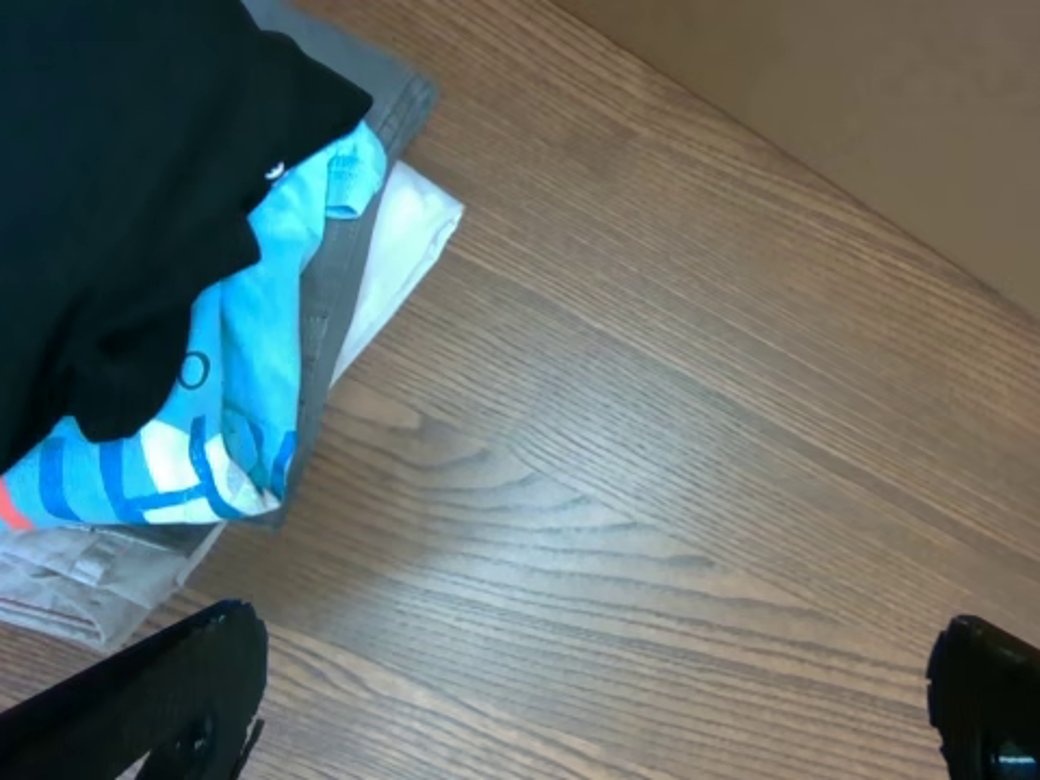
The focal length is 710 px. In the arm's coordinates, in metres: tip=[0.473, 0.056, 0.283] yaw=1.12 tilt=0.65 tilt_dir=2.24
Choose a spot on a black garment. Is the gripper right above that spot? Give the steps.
Black garment: at (107, 111)
Spot straight below the gripper: (426, 519)
Gap right in the image ~ -0.115 m
Gap up in the image ~ 0.137 m
Image right, in the arm's axes = (cos(yaw), sin(yaw)) = (cos(1.12), sin(1.12)) = (0.436, 0.900)
Image up, in the arm's axes = (-sin(yaw), cos(yaw)) = (-0.900, 0.436)
Move = gap right * image right + gap up * image up = -0.115 * (0.436, 0.900) + 0.137 * (-0.900, 0.436) = (-0.173, -0.044) m
Target = tip + move = (0.473, 0.056) + (-0.173, -0.044) = (0.300, 0.012) m
Length of the move = sqrt((-0.173)**2 + (-0.044)**2) = 0.179 m
Lined up (within 0.02 m)? 0.179 >= 0.02, so no
